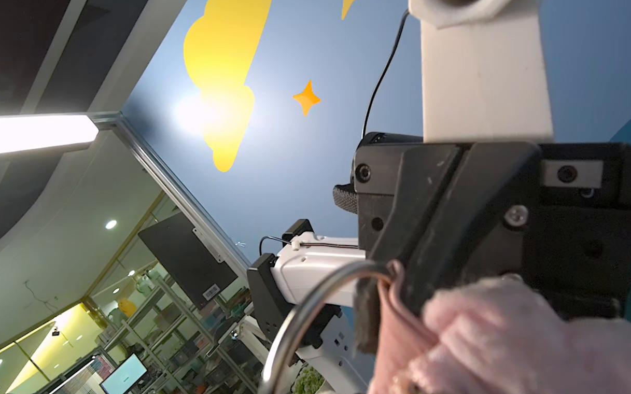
Of the spot at pixel (226, 117) and the spot at pixel (571, 223), nearest the camera position is the spot at pixel (571, 223).
The vector from the spot at pixel (234, 4) to the spot at pixel (229, 87) has a length of fifteen centimetres.
The 3D distance between the spot at pixel (226, 117) and the spot at pixel (571, 223) comes to seventy-six centimetres.
From the viewpoint of this photo, the spot at pixel (173, 163) is eighty-eight centimetres away.
